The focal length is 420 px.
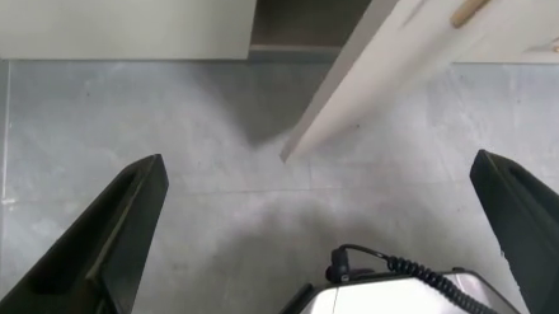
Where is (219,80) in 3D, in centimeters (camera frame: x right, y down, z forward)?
(-11.7, -14.7, 82.1)

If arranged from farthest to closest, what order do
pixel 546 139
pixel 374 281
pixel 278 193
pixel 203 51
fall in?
1. pixel 546 139
2. pixel 278 193
3. pixel 203 51
4. pixel 374 281

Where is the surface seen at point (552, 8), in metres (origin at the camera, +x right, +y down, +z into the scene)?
(0.415, -0.227, 0.632)

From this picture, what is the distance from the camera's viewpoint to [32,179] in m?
0.722

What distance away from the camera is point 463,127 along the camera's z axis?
2.892 feet

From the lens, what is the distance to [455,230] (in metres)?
0.830

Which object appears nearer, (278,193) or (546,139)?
(278,193)

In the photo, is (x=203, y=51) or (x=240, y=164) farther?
(x=240, y=164)

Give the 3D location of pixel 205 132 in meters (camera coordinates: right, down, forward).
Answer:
(-0.141, -0.045, 0.793)

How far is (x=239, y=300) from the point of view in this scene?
73.5cm

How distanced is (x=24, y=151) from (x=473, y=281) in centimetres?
75.7

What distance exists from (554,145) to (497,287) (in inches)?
13.71

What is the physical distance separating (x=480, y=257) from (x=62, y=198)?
80.7 centimetres

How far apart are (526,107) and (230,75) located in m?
0.655

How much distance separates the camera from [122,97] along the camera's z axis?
30.81 inches

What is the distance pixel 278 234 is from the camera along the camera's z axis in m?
0.773

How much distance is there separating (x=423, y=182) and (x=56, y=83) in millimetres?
726

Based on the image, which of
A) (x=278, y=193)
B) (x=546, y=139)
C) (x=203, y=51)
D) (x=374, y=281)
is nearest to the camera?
(x=374, y=281)

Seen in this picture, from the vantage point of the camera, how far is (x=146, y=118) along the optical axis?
78.1 centimetres

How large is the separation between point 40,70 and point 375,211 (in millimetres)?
677

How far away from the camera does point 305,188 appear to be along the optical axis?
80.1 centimetres

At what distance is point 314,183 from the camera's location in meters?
0.806

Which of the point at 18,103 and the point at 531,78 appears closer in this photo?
the point at 18,103
